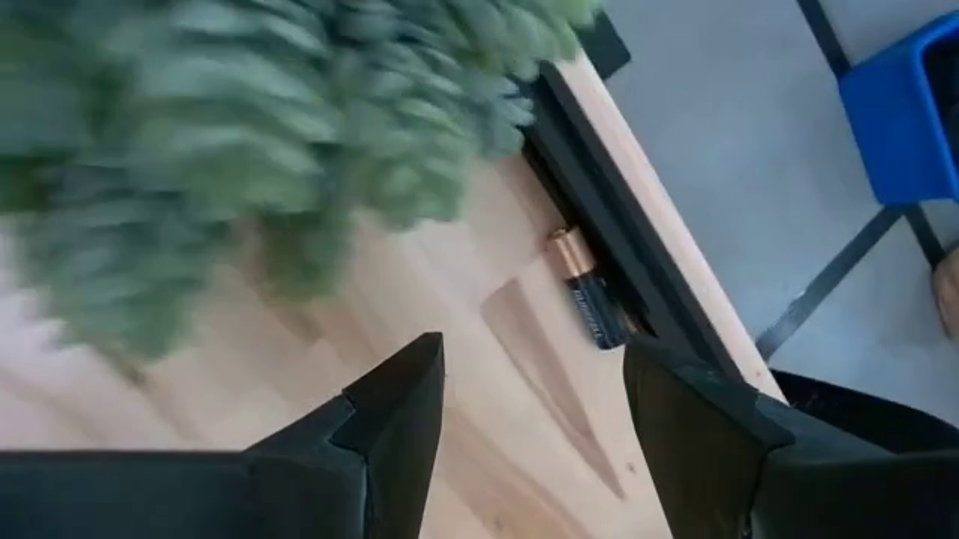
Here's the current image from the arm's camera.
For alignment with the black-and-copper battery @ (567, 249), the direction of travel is right.
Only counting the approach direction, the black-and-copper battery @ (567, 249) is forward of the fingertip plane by 8.9 cm.
